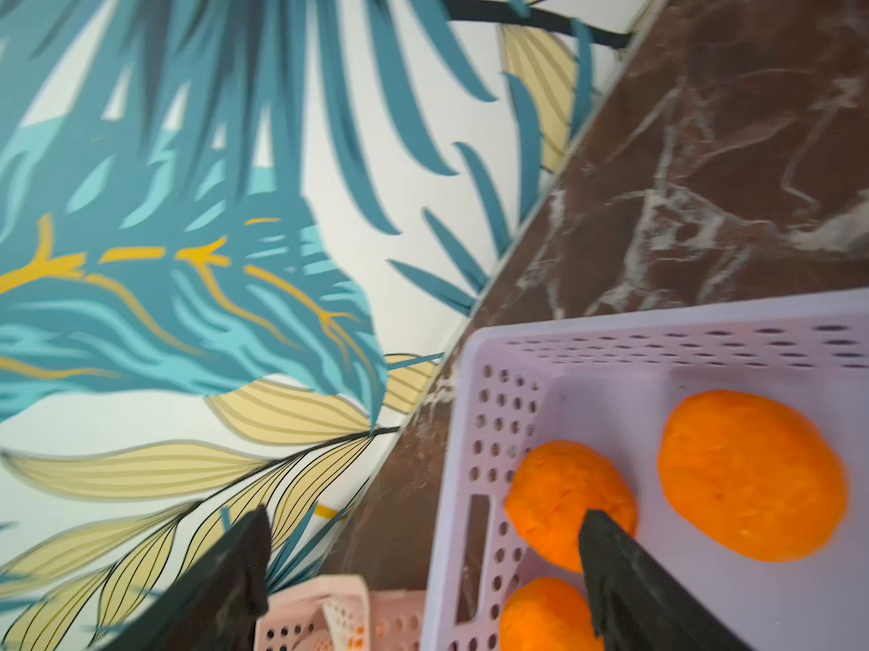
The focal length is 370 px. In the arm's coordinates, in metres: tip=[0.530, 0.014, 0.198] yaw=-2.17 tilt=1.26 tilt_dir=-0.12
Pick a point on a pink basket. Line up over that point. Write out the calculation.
Pink basket: at (848, 356)
Where the gripper would land: (708, 545)
Error right in the picture ~ 0.079 m
Error up in the picture ~ 0.055 m
Picture right, in the arm's axes = (cos(yaw), sin(yaw)) = (cos(-2.17), sin(-2.17)) = (-0.564, -0.826)
Picture up, in the arm's axes = (-sin(yaw), cos(yaw)) = (0.826, -0.564)
Move = error right * picture right + error up * picture up = 0.079 * (-0.564, -0.826) + 0.055 * (0.826, -0.564) = (0.001, -0.096) m
New position = tip + move = (0.530, 0.014) + (0.001, -0.096) = (0.531, -0.082) m
Distance to move = sqrt(0.001**2 + (-0.096)**2) = 0.096 m
Lined up before moving (within 0.02 m)? 0.096 >= 0.02, so no
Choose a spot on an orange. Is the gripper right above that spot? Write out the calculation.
Orange: at (750, 471)
Where the gripper would land: (708, 545)
Error right in the picture ~ 0.039 m
Error up in the picture ~ 0.023 m
Picture right, in the arm's axes = (cos(yaw), sin(yaw)) = (cos(-2.17), sin(-2.17)) = (-0.564, -0.826)
Picture up, in the arm's axes = (-sin(yaw), cos(yaw)) = (0.826, -0.564)
Move = error right * picture right + error up * picture up = 0.039 * (-0.564, -0.826) + 0.023 * (0.826, -0.564) = (-0.003, -0.045) m
New position = tip + move = (0.530, 0.014) + (-0.003, -0.045) = (0.527, -0.031) m
Distance to move = sqrt((-0.003)**2 + (-0.045)**2) = 0.045 m
Lined up (within 0.02 m)? 0.045 >= 0.02, so no
